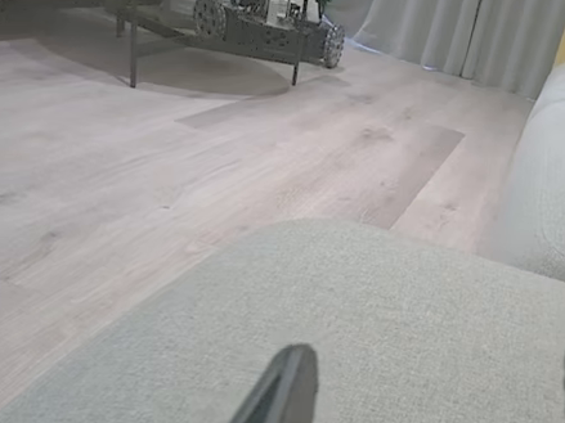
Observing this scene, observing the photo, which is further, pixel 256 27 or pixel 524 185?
pixel 256 27

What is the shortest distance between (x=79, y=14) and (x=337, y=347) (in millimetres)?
2974

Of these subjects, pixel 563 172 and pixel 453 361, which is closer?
pixel 453 361

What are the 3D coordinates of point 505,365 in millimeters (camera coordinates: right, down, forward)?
(136, 95, 367)

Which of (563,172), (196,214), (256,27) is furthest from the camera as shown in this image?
(256,27)

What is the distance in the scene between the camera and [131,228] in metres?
1.326

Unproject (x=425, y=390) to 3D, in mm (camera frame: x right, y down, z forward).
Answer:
(78, 100, 338)

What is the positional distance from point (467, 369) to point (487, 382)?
0.051 feet

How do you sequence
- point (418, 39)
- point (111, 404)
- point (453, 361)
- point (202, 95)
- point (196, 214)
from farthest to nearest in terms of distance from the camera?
1. point (418, 39)
2. point (202, 95)
3. point (196, 214)
4. point (453, 361)
5. point (111, 404)

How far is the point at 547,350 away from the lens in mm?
387

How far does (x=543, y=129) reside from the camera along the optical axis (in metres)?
1.298

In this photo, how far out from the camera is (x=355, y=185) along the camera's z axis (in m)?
1.747

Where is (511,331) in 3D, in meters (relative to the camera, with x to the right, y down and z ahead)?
(0.156, 0.081, 0.411)

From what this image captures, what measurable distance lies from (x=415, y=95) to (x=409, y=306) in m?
2.749

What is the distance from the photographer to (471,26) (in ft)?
12.366

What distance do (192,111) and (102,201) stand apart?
2.448ft

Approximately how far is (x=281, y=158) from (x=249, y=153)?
87mm

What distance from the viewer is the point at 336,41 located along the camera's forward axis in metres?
3.251

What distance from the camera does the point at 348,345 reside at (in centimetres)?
37.8

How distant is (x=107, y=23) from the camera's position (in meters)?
3.036

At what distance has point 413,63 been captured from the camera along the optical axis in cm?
395.3

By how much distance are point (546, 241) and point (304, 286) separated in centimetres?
39.8

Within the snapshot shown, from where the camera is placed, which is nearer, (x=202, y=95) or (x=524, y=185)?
(x=524, y=185)
